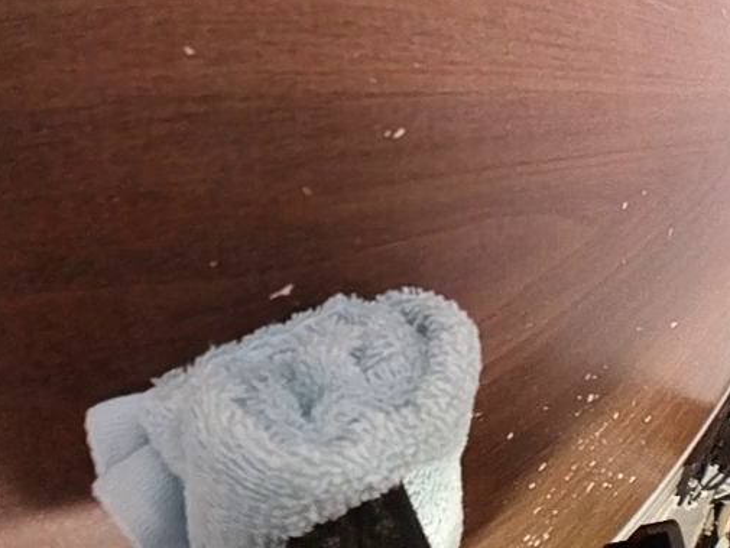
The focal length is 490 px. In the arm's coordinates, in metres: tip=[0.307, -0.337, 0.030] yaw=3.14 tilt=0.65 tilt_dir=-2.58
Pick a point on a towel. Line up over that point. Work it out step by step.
Towel: pixel (341, 404)
Spot straight below the gripper: (301, 417)
Offset right in the picture: about -0.011 m (measured in the arm's xy plane; from this camera angle, the point appears right of the landing spot)
Offset up in the picture: about 0.025 m
Picture right, in the arm's axes = (cos(yaw), sin(yaw)) = (cos(3.14), sin(3.14)) = (-1.000, 0.002)
Picture up, in the arm's axes = (-sin(yaw), cos(yaw)) = (-0.002, -1.000)
Move = offset right * picture right + offset up * picture up = -0.011 * (-1.000, 0.002) + 0.025 * (-0.002, -1.000) = (0.011, -0.025) m
Target = tip + move = (0.307, -0.337) + (0.011, -0.025) = (0.318, -0.362) m
Distance to move = sqrt(0.011^2 + (-0.025)^2) = 0.027 m
Lined up before the move (within 0.02 m)? 0.027 >= 0.02, so no
